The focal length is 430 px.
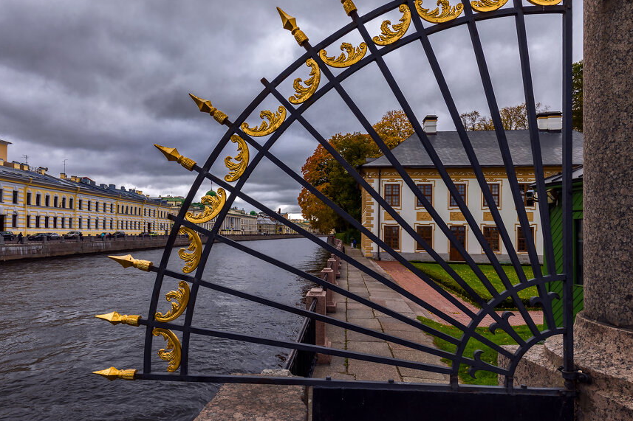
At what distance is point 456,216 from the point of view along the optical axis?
80.8 feet

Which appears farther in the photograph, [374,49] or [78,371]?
[78,371]

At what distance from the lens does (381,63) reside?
6.03ft

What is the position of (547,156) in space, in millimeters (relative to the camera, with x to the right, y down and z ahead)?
(13126, -3128, 24660)

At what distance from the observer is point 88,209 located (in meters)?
50.3

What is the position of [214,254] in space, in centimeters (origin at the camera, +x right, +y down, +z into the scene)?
(-924, 383, 3938)

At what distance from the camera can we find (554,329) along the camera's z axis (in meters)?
1.85

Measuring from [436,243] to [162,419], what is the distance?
20.7m

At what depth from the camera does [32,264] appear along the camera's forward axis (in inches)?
1026

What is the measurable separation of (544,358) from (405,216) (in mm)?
22186

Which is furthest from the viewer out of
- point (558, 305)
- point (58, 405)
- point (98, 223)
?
point (98, 223)

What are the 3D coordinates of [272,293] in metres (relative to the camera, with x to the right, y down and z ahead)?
(-1.58, 2.92, 15.79)

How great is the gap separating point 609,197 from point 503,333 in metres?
5.86

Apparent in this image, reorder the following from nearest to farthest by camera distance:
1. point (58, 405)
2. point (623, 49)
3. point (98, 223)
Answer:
1. point (623, 49)
2. point (58, 405)
3. point (98, 223)

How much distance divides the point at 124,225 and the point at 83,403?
2348 inches

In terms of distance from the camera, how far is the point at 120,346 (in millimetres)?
8796

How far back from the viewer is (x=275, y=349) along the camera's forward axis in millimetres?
8735

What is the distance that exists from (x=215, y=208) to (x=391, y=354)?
4.64m

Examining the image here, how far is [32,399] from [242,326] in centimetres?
488

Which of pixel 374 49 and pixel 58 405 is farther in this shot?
pixel 58 405

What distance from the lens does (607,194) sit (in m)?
1.82

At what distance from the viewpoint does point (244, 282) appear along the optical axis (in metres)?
18.7

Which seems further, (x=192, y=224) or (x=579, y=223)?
(x=579, y=223)
